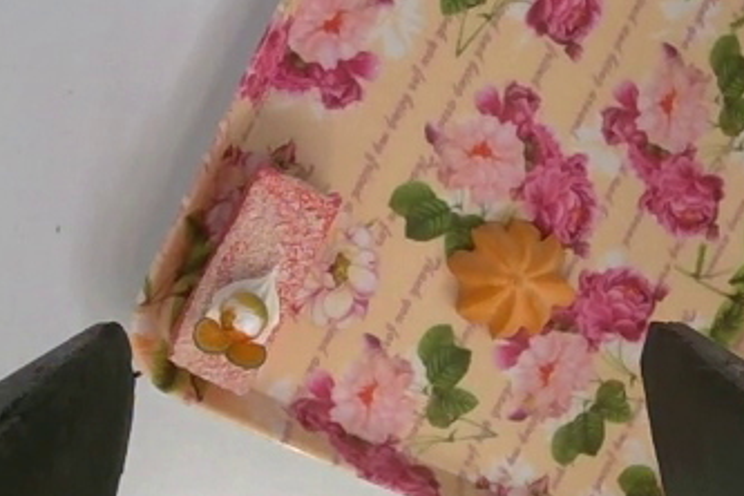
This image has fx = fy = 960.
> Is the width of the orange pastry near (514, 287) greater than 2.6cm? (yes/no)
yes
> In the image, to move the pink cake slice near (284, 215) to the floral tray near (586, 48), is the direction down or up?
up
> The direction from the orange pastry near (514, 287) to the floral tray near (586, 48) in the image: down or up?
up
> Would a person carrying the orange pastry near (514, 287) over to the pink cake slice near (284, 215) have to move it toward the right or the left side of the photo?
left
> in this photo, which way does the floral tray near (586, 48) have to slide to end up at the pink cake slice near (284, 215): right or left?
left
